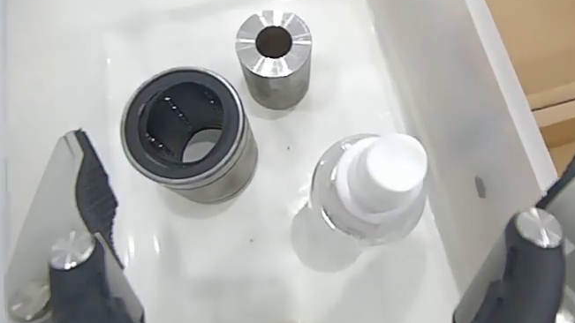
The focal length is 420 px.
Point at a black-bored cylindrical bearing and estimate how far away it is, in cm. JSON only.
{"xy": [188, 136], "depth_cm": 22.7}
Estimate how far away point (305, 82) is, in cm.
23.7
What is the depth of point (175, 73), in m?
0.19
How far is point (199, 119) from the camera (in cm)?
21.8
